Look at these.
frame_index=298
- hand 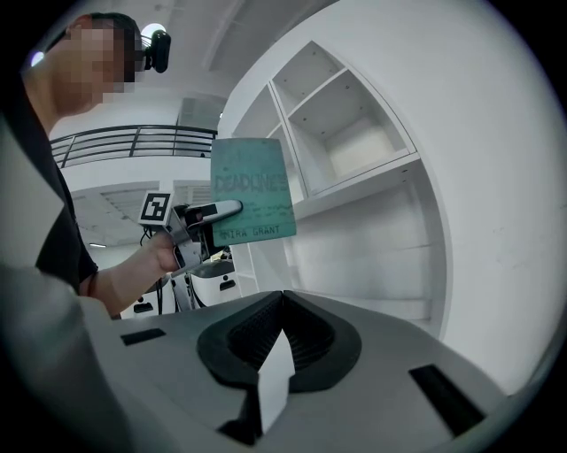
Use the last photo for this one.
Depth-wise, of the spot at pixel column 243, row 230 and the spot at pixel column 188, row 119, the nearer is the spot at pixel column 243, row 230.
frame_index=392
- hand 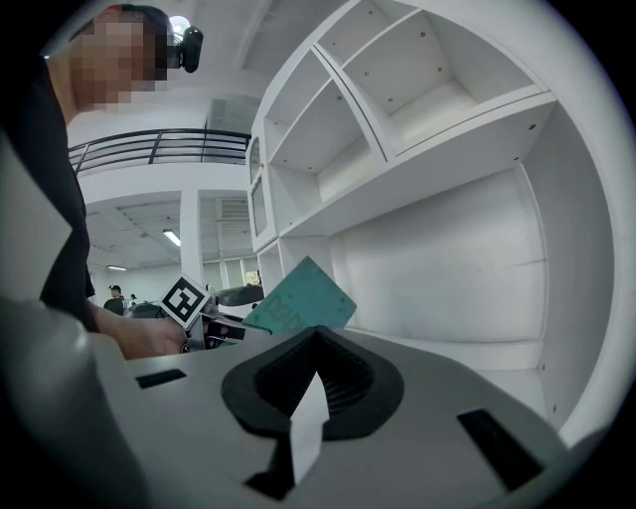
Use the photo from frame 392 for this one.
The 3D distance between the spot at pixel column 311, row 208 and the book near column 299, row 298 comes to 0.450 metres.
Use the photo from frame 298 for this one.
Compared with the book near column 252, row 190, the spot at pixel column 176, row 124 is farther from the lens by 2.004 metres.
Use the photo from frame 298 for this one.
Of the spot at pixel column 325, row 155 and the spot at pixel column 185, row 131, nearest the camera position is the spot at pixel column 325, row 155.
